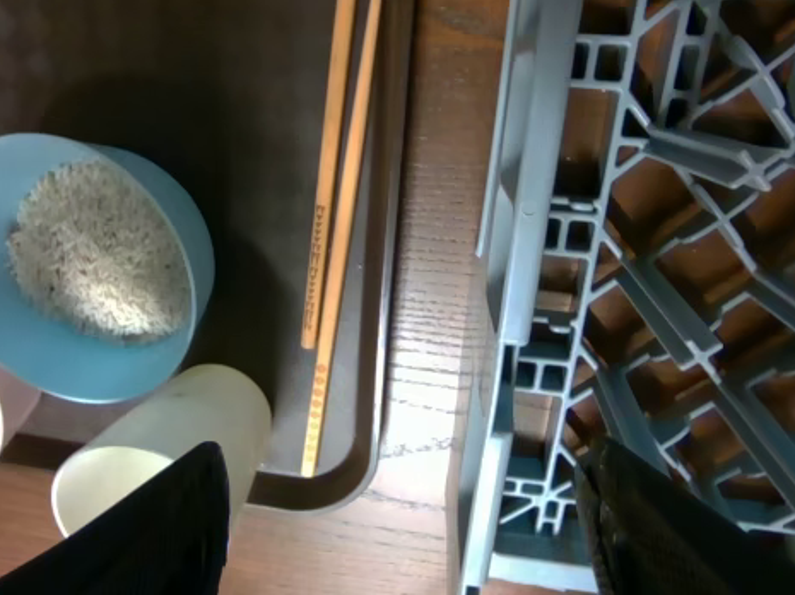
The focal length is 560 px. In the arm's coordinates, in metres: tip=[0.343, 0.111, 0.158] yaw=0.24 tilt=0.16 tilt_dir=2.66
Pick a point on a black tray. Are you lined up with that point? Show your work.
Black tray: pixel (170, 70)
Spot straight below the gripper: (442, 245)
Offset right in the picture: about -0.121 m
Offset up in the picture: about 0.075 m
Picture right, in the arm's axes = (cos(yaw), sin(yaw)) = (cos(0.24), sin(0.24)) = (0.971, 0.238)
Picture up, in the arm's axes = (-sin(yaw), cos(yaw)) = (-0.238, 0.971)
Move = offset right * picture right + offset up * picture up = -0.121 * (0.971, 0.238) + 0.075 * (-0.238, 0.971) = (-0.135, 0.044) m
New position = tip + move = (0.343, 0.111) + (-0.135, 0.044) = (0.208, 0.155) m
Distance to move = sqrt((-0.135)^2 + 0.044^2) = 0.142 m
Lined up (within 0.02 m)? 0.142 >= 0.02, so no
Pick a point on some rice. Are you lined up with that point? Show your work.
Rice: pixel (98, 269)
Spot straight below the gripper: (442, 245)
Offset right in the picture: about -0.162 m
Offset up in the picture: about -0.014 m
Picture right, in the arm's axes = (cos(yaw), sin(yaw)) = (cos(0.24), sin(0.24)) = (0.971, 0.238)
Picture up, in the arm's axes = (-sin(yaw), cos(yaw)) = (-0.238, 0.971)
Move = offset right * picture right + offset up * picture up = -0.162 * (0.971, 0.238) + (-0.014) * (-0.238, 0.971) = (-0.154, -0.052) m
New position = tip + move = (0.343, 0.111) + (-0.154, -0.052) = (0.189, 0.059) m
Distance to move = sqrt((-0.154)^2 + (-0.052)^2) = 0.163 m
Lined up (within 0.02 m)? 0.163 >= 0.02, so no
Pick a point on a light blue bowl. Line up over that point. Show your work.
Light blue bowl: pixel (86, 370)
Spot straight below the gripper: (442, 245)
Offset right in the picture: about -0.166 m
Offset up in the picture: about -0.061 m
Picture right, in the arm's axes = (cos(yaw), sin(yaw)) = (cos(0.24), sin(0.24)) = (0.971, 0.238)
Picture up, in the arm's axes = (-sin(yaw), cos(yaw)) = (-0.238, 0.971)
Move = offset right * picture right + offset up * picture up = -0.166 * (0.971, 0.238) + (-0.061) * (-0.238, 0.971) = (-0.147, -0.099) m
New position = tip + move = (0.343, 0.111) + (-0.147, -0.099) = (0.196, 0.012) m
Distance to move = sqrt((-0.147)^2 + (-0.099)^2) = 0.177 m
Lined up to begin with (within 0.02 m)? 0.177 >= 0.02, so no
